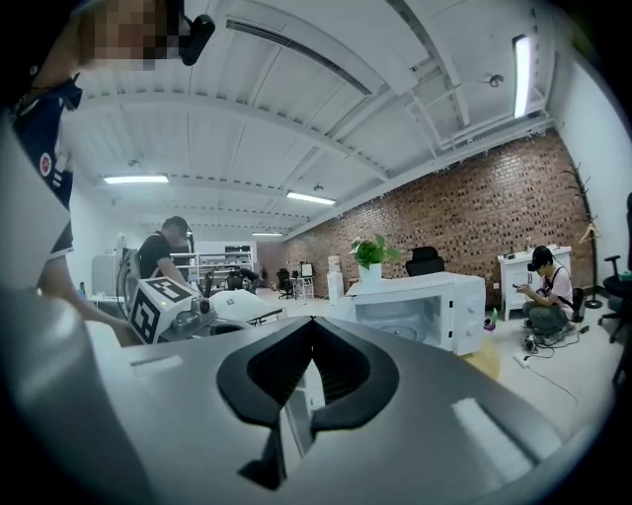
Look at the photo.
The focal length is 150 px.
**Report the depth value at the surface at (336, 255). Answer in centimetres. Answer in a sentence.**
In this image, the depth of the surface at (336, 255) is roughly 394.9 cm.

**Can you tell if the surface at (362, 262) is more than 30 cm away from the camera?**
Yes

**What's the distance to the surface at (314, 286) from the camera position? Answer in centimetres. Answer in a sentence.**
From the lens, the surface at (314, 286) is about 517.0 cm away.

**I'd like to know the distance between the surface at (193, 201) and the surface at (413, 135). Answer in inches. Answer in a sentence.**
In the real scene, the surface at (193, 201) and the surface at (413, 135) are separated by 193.9 in, point to point.

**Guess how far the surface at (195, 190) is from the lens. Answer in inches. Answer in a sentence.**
The camera is separated from the surface at (195, 190) by 105.8 in.

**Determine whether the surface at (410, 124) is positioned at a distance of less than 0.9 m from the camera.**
No

